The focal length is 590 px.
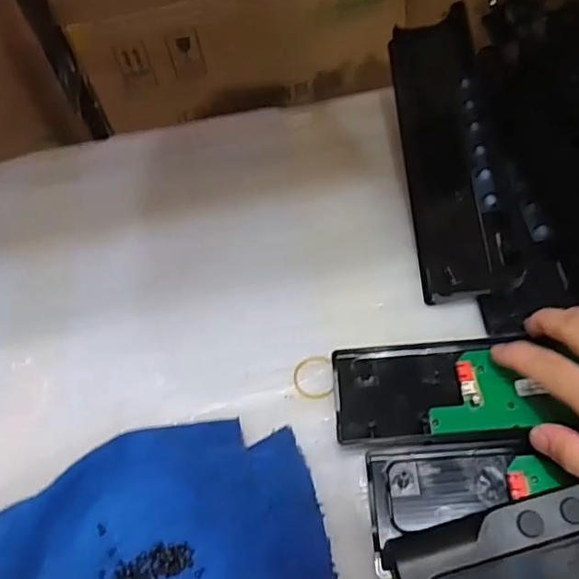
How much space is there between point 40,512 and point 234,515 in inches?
4.16

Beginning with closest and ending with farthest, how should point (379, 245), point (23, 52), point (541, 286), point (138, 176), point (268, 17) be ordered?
point (541, 286) < point (379, 245) < point (138, 176) < point (268, 17) < point (23, 52)

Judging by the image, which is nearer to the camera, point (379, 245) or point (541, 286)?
point (541, 286)

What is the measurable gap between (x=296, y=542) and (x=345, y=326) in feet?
0.463

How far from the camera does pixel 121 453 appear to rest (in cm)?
34.3

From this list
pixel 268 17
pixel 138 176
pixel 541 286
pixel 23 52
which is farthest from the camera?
pixel 23 52

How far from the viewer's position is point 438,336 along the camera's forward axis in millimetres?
383

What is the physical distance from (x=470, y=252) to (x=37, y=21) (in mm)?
976

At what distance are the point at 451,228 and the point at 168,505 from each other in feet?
0.853

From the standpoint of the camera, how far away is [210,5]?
93.0cm

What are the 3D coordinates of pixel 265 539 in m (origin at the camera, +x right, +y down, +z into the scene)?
(-0.013, 0.136, 0.316)

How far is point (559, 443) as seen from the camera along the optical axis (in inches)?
11.43

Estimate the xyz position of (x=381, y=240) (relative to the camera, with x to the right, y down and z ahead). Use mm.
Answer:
(68, -36, 432)

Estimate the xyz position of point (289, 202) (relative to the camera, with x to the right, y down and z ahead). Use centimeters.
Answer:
(0.1, -7.0, 47.1)

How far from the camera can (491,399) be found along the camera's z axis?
34.2 centimetres

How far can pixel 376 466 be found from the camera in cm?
33.1

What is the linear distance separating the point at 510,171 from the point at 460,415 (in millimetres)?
199

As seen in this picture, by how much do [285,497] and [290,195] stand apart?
245 millimetres

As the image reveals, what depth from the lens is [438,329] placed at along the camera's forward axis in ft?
1.265

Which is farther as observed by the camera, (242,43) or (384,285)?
(242,43)

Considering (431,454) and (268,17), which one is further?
(268,17)

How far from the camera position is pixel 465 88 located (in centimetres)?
45.0

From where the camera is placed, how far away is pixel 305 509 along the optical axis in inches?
12.74
